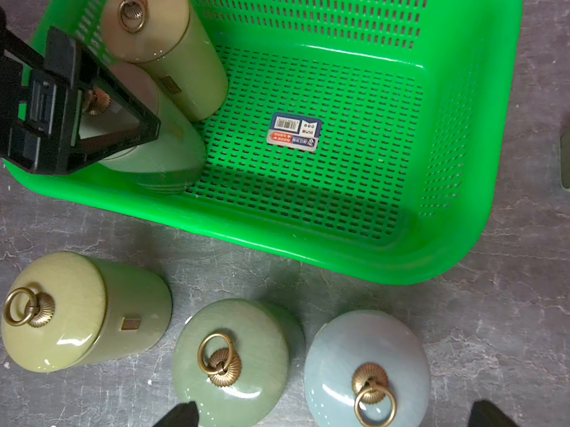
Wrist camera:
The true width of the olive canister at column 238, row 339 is 78mm.
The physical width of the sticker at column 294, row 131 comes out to 34mm.
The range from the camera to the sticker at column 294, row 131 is 316mm.
